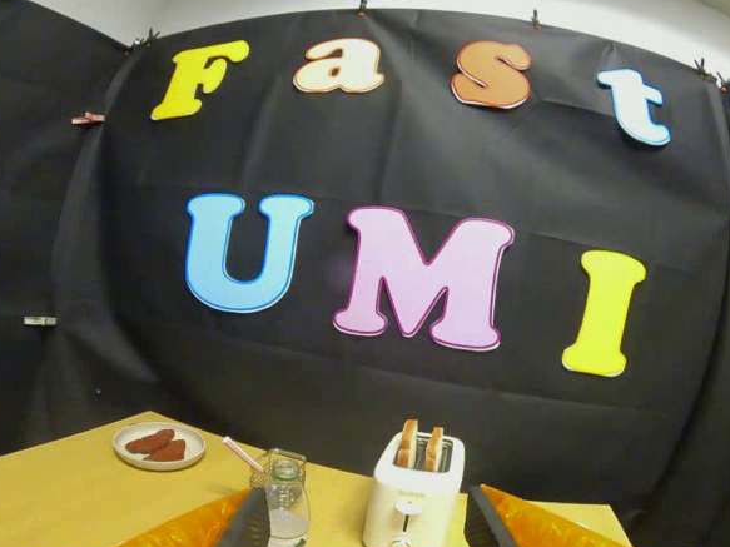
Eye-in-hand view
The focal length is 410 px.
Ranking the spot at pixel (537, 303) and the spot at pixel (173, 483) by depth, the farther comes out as the spot at pixel (537, 303).
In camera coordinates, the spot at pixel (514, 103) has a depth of 84.0 cm.
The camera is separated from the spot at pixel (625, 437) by 69.8 cm.
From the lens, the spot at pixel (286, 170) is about 92.8 cm away.
